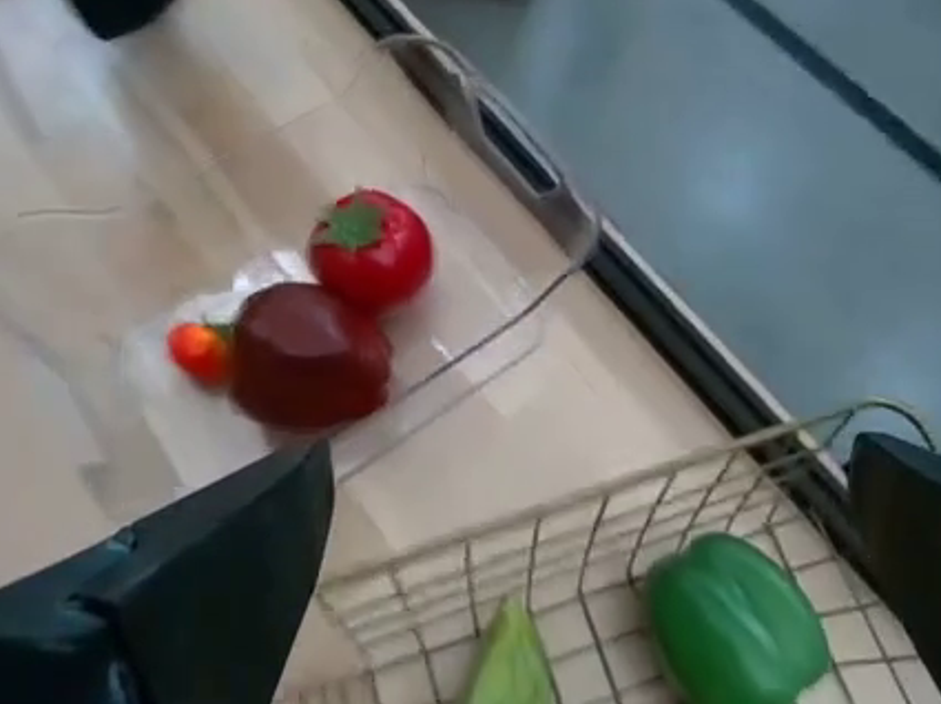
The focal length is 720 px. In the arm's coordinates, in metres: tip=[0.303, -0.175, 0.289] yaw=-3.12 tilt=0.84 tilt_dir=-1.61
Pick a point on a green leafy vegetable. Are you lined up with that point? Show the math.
Green leafy vegetable: pixel (512, 687)
Where the gripper would land if lowered straight down: (502, 643)
Offset right in the picture ≈ 0.004 m
Offset up in the picture ≈ -0.019 m
Picture right, in the arm's axes = (cos(yaw), sin(yaw)) = (cos(-3.12), sin(-3.12)) = (-1.000, -0.022)
Picture up, in the arm's axes = (-sin(yaw), cos(yaw)) = (0.022, -1.000)
Move = offset right × picture right + offset up × picture up = 0.004 × (-1.000, -0.022) + (-0.019) × (0.022, -1.000) = (-0.004, 0.019) m
Goal = tip + move = (0.303, -0.175) + (-0.004, 0.019) = (0.299, -0.156) m
Distance to move = √((-0.004)² + 0.019²) = 0.019 m
Lined up (within 0.02 m)? 0.019 < 0.02, so yes
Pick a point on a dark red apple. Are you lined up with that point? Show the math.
Dark red apple: pixel (313, 355)
Where the gripper would land if lowered straight down: (502, 643)
Offset right in the picture ≈ -0.093 m
Offset up in the picture ≈ 0.125 m
Picture right, in the arm's axes = (cos(yaw), sin(yaw)) = (cos(-3.12), sin(-3.12)) = (-1.000, -0.022)
Picture up, in the arm's axes = (-sin(yaw), cos(yaw)) = (0.022, -1.000)
Move = offset right × picture right + offset up × picture up = -0.093 × (-1.000, -0.022) + 0.125 × (0.022, -1.000) = (0.096, -0.123) m
Goal = tip + move = (0.303, -0.175) + (0.096, -0.123) = (0.399, -0.298) m
Distance to move = √(0.096² + (-0.123)²) = 0.156 m
Lined up (within 0.02 m)? 0.156 ≥ 0.02, so no
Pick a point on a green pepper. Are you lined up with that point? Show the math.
Green pepper: pixel (736, 625)
Where the gripper would land if lowered straight down: (502, 643)
Offset right in the picture ≈ 0.101 m
Offset up in the picture ≈ 0.006 m
Picture right, in the arm's axes = (cos(yaw), sin(yaw)) = (cos(-3.12), sin(-3.12)) = (-1.000, -0.022)
Picture up, in the arm's axes = (-sin(yaw), cos(yaw)) = (0.022, -1.000)
Move = offset right × picture right + offset up × picture up = 0.101 × (-1.000, -0.022) + 0.006 × (0.022, -1.000) = (-0.101, -0.008) m
Goal = tip + move = (0.303, -0.175) + (-0.101, -0.008) = (0.202, -0.183) m
Distance to move = √((-0.101)² + (-0.008)²) = 0.101 m
Lined up (within 0.02 m)? 0.101 ≥ 0.02, so no
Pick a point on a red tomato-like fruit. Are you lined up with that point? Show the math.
Red tomato-like fruit: pixel (373, 249)
Where the gripper would land if lowered straight down: (502, 643)
Offset right in the picture ≈ -0.071 m
Offset up in the picture ≈ 0.191 m
Picture right, in the arm's axes = (cos(yaw), sin(yaw)) = (cos(-3.12), sin(-3.12)) = (-1.000, -0.022)
Picture up, in the arm's axes = (-sin(yaw), cos(yaw)) = (0.022, -1.000)
Move = offset right × picture right + offset up × picture up = -0.071 × (-1.000, -0.022) + 0.191 × (0.022, -1.000) = (0.075, -0.189) m
Goal = tip + move = (0.303, -0.175) + (0.075, -0.189) = (0.378, -0.364) m
Distance to move = √(0.075² + (-0.189)²) = 0.203 m
Lined up (within 0.02 m)? 0.203 ≥ 0.02, so no
